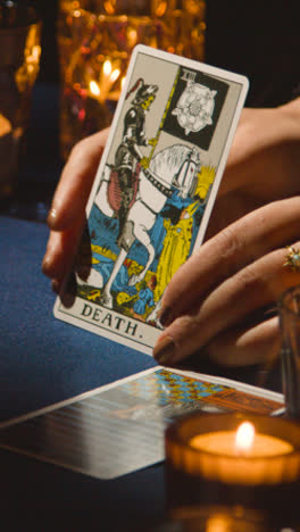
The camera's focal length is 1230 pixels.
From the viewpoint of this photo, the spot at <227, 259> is 51.6 centimeters away.
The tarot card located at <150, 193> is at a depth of 55.0 centimeters.
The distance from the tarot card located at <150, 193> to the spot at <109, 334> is 6.5 centimeters.
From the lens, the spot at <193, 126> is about 55.0 centimeters away.
